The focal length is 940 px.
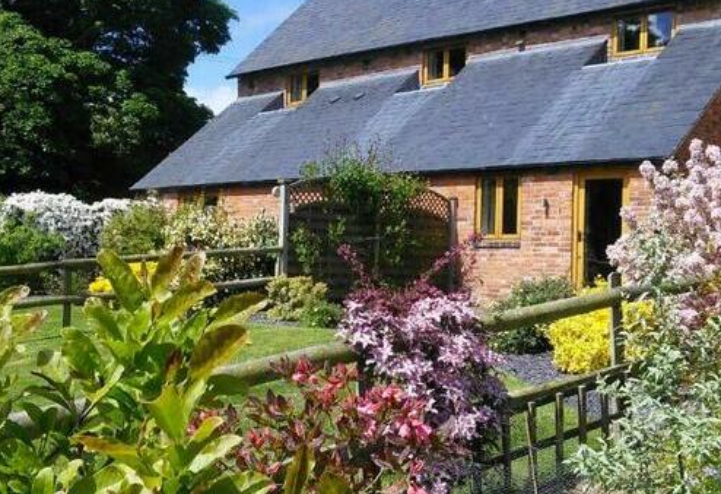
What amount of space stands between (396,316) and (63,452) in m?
2.93

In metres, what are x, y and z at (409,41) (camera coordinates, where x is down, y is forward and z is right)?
(-5.32, 24.64, 1.26)

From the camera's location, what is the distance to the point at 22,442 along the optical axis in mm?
1638

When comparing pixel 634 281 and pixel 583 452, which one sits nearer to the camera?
pixel 583 452

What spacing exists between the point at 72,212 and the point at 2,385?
22.8 metres

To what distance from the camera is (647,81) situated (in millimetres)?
18655

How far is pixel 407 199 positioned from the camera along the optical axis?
19.3m

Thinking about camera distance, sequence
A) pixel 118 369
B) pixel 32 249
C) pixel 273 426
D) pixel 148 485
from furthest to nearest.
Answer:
pixel 32 249 → pixel 273 426 → pixel 118 369 → pixel 148 485

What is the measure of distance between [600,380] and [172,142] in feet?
108

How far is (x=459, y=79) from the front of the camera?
23.1m

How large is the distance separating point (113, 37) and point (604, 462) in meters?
36.2

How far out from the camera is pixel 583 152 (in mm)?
17459

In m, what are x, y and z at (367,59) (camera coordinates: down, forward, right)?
(-5.15, 26.01, 0.17)

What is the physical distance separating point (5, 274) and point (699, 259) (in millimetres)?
10322

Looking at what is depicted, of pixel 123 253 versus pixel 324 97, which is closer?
pixel 123 253

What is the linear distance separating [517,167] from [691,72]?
3.62 meters

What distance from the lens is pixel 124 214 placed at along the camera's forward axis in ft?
71.4

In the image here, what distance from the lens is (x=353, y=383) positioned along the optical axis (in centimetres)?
460

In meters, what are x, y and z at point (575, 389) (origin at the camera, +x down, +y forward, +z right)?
(0.99, 6.59, 1.49)

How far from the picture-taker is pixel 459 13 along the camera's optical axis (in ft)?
80.7

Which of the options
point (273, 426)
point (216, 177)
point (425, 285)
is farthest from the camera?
point (216, 177)

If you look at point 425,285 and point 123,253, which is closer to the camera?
point 425,285

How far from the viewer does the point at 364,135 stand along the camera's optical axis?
23.4 m
